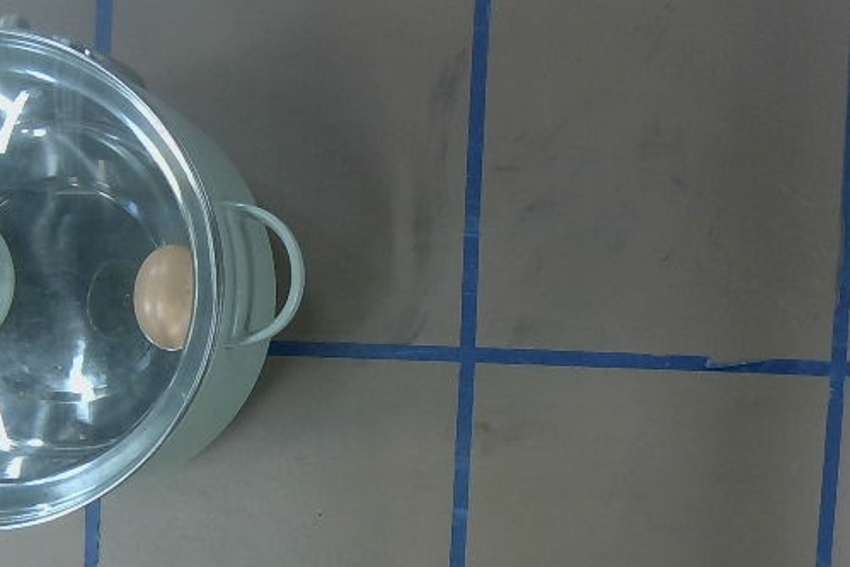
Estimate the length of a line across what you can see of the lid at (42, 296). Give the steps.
True size ≈ 23.3 cm
Opposite edges: (42, 38), (42, 520)
Size in the image = 520 − 38 = 482 px
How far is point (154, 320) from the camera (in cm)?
43.4
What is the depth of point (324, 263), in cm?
50.7
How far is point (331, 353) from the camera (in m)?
0.51
